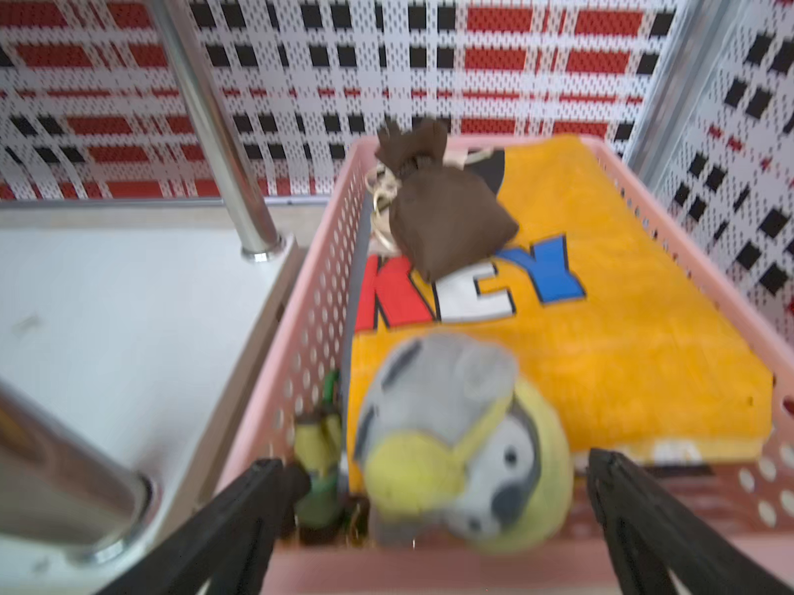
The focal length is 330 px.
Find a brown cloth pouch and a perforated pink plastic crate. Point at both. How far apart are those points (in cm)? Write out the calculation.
Brown cloth pouch: pixel (446, 215), depth ≈ 21.1 cm
Perforated pink plastic crate: pixel (316, 288), depth ≈ 20.7 cm
Difference across the image ≈ 9.2 cm
Depth difference = 21.1 - 20.7 = 0.4 cm
Distance = √(difference across the image² + depth difference²) = √(9.2² + 0.4²) = 9.2 cm
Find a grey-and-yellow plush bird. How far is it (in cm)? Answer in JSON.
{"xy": [472, 444], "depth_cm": 10.1}
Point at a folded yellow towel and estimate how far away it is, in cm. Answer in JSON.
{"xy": [600, 319], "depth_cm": 18.3}
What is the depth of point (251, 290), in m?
0.21
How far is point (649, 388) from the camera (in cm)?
16.0
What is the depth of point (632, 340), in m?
0.17
